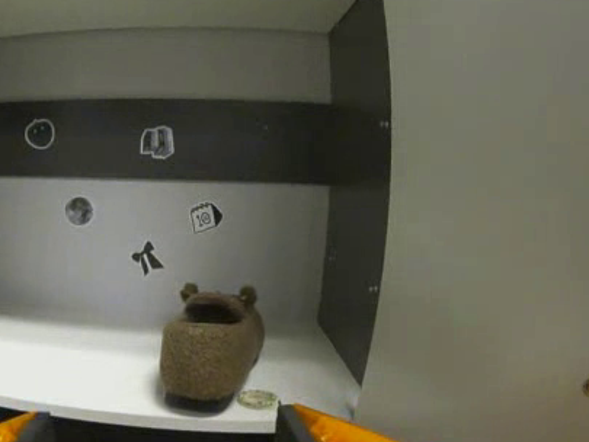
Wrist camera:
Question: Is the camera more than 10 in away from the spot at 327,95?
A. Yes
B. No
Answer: A

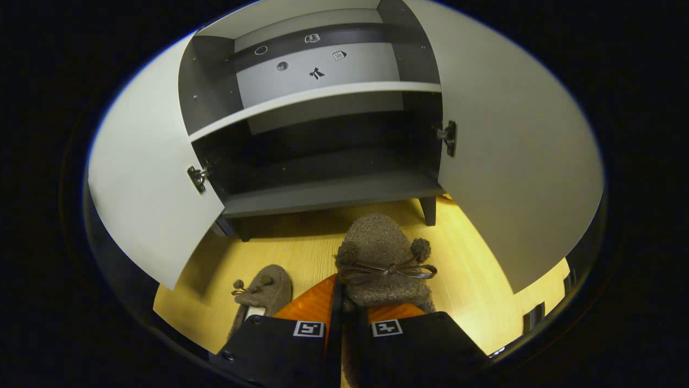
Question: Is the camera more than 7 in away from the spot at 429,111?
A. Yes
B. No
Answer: A

